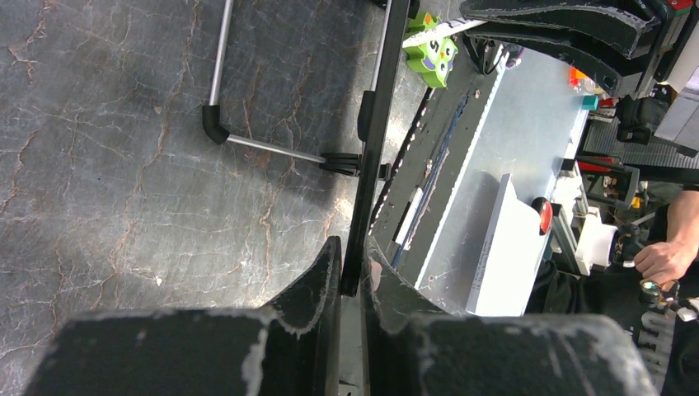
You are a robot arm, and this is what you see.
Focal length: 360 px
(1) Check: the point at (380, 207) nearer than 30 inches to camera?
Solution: Yes
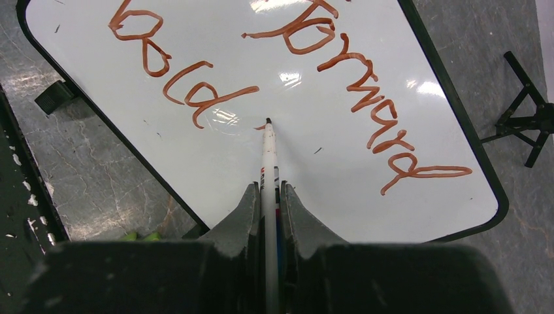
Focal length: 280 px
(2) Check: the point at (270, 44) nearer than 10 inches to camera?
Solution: Yes
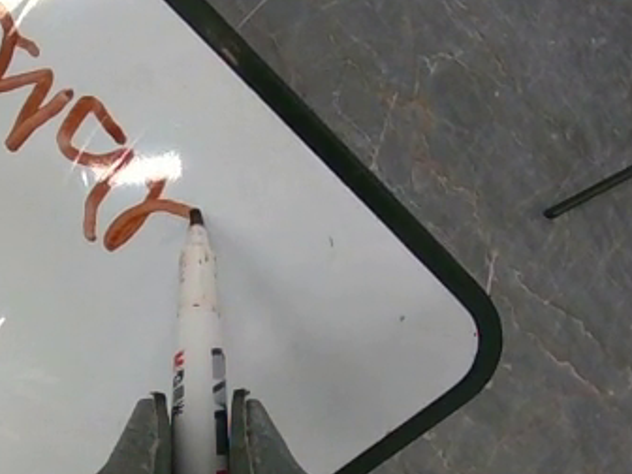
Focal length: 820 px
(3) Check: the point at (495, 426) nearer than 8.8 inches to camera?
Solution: No
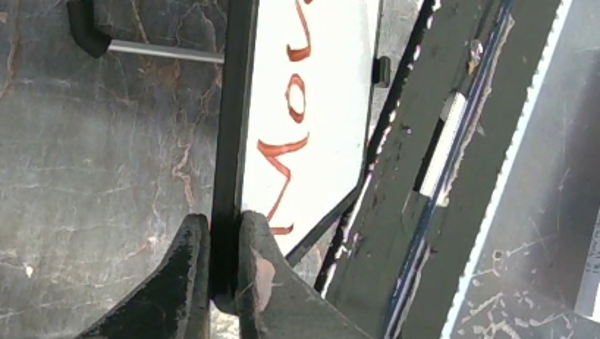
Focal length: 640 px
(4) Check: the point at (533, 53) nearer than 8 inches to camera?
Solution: No
